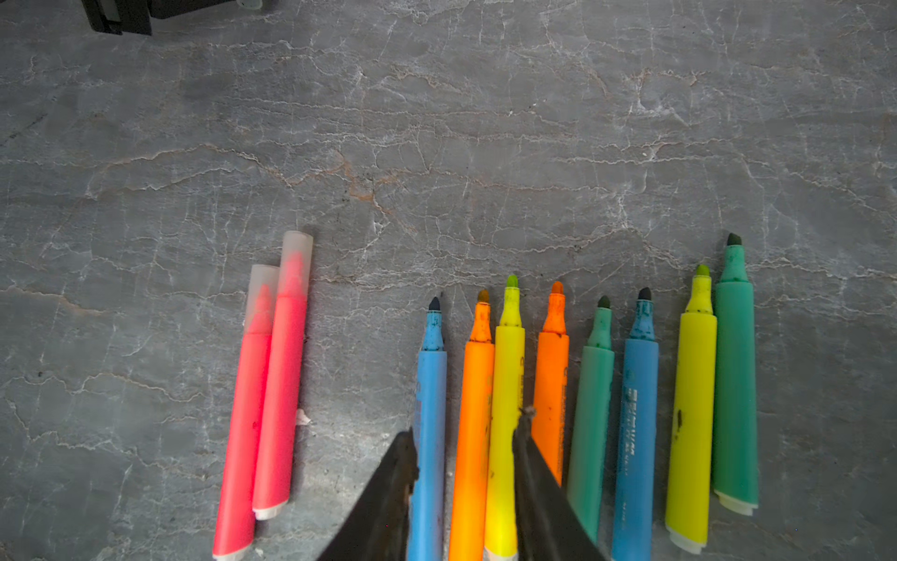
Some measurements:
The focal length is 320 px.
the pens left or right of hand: right
